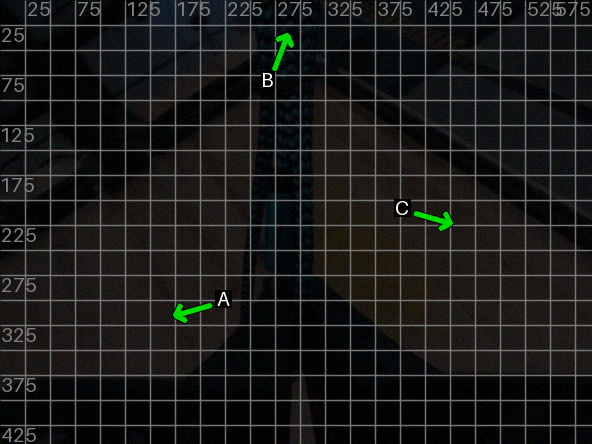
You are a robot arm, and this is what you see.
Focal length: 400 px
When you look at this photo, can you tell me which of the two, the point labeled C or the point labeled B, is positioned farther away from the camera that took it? The point labeled C.
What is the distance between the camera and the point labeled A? 48.8 centimetres.
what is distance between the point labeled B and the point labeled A 45.8 centimetres.
